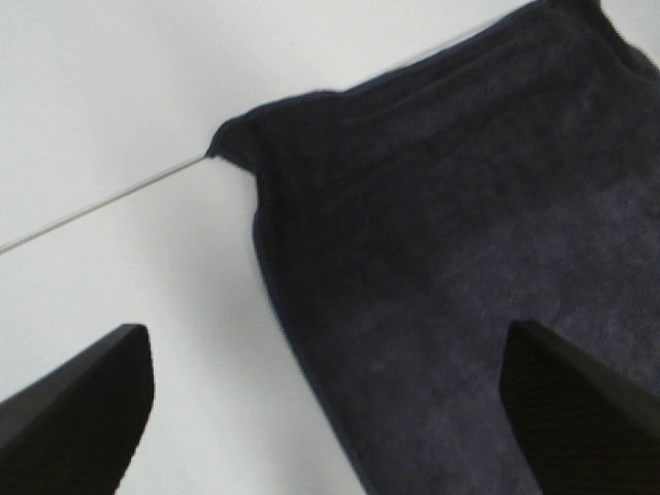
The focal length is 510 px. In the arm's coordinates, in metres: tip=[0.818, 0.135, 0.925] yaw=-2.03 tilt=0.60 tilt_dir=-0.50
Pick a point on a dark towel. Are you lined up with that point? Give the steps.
Dark towel: pixel (461, 195)
Spot straight below the gripper: (310, 351)
Offset right in the image ≈ 0.099 m
Offset up in the image ≈ 0.104 m
Image right, in the arm's axes = (cos(yaw), sin(yaw)) = (cos(-2.03), sin(-2.03)) = (-0.443, -0.896)
Image up, in the arm's axes = (-sin(yaw), cos(yaw)) = (0.896, -0.443)
Move = offset right × image right + offset up × image up = 0.099 × (-0.443, -0.896) + 0.104 × (0.896, -0.443) = (0.049, -0.135) m
New position = tip + move = (0.818, 0.135) + (0.049, -0.135) = (0.867, 0.000) m
Distance to move = √(0.049² + (-0.135)²) = 0.144 m
Lined up (within 0.02 m)? 0.144 ≥ 0.02, so no
